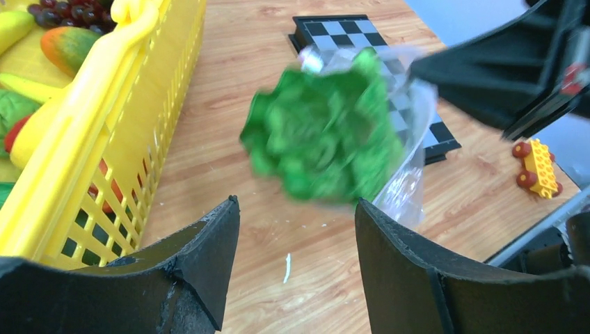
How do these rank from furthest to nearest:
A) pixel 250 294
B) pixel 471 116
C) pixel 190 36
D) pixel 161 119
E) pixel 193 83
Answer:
1. pixel 193 83
2. pixel 190 36
3. pixel 250 294
4. pixel 161 119
5. pixel 471 116

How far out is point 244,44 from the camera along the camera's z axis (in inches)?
20.04

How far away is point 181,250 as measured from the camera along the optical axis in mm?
83

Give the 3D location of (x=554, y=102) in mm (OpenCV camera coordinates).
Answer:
(154, -41, 180)

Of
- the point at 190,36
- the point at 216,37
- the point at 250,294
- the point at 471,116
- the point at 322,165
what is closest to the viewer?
the point at 322,165

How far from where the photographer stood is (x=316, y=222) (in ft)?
1.24

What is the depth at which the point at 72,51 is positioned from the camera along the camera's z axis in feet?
1.14

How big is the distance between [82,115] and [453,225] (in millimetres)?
448

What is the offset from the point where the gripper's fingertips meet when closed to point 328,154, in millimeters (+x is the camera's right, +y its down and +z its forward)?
(20, -27, 45)

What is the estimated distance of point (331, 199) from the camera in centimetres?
19.8

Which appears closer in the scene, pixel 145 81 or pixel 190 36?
pixel 145 81

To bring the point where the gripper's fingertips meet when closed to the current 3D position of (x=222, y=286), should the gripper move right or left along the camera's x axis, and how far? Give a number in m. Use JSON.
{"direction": "left", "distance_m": 0.028}

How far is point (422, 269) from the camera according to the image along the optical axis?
0.07 meters

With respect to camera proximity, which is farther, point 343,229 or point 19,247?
point 343,229

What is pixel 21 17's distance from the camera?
39.0cm

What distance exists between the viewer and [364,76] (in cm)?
19.4

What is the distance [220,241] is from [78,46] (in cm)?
37.2

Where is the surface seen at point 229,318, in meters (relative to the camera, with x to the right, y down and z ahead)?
(-0.072, 0.151, 0.303)

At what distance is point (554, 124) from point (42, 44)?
857mm

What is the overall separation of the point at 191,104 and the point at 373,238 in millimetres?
377

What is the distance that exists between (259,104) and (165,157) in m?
0.20

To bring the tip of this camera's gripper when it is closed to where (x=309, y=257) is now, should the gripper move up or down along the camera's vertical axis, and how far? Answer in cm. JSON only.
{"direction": "down", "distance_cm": 8.6}

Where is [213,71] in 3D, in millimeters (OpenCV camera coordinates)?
(-135, -152, 463)

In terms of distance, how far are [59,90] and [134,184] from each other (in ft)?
0.65

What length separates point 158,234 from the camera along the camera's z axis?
0.33 metres

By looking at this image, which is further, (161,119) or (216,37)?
(216,37)

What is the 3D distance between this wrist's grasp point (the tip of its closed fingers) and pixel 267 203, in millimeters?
231
